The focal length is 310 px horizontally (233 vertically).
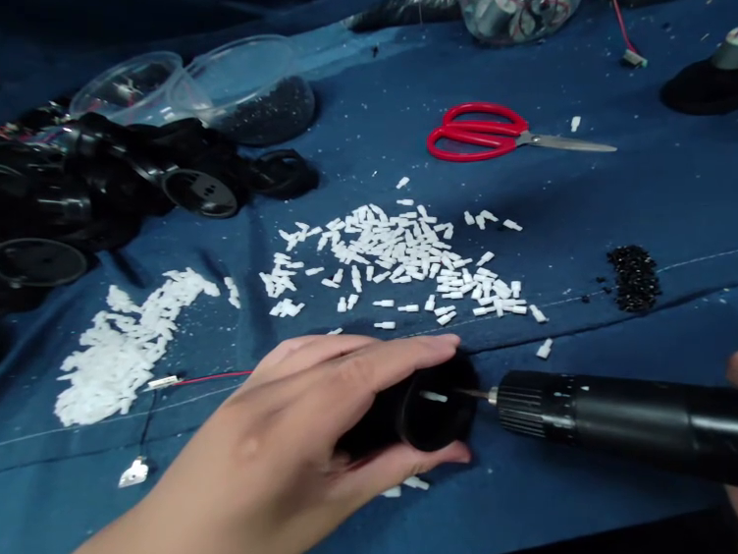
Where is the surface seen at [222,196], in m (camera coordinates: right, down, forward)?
(-0.126, -0.095, 0.304)

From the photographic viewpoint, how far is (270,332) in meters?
0.24

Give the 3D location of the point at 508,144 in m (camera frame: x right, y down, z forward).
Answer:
(0.112, -0.143, 0.233)

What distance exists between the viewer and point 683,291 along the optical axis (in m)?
0.14

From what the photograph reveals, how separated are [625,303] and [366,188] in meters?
0.22

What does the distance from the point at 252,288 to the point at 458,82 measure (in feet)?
1.05

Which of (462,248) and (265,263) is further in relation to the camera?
(265,263)

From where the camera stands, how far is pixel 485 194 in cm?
22.2

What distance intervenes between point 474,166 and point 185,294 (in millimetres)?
274

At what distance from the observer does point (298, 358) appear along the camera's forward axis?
0.541 feet

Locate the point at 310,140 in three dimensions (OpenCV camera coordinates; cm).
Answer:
(-5.5, -18.2, 32.8)

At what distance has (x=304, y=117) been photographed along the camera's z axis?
1.083ft

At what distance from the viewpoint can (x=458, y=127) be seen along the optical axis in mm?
254

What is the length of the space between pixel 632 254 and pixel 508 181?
0.366 ft

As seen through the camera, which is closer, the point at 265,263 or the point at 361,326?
the point at 361,326

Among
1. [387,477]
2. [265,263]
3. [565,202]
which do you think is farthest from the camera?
[265,263]

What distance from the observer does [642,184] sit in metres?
0.18

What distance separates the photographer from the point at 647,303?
0.483 feet

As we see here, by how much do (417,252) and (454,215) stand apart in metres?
0.05

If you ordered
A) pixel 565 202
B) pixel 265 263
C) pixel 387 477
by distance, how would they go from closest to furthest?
pixel 387 477, pixel 565 202, pixel 265 263

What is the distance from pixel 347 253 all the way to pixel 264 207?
0.369 ft

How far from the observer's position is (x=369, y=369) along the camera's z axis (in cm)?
12.3
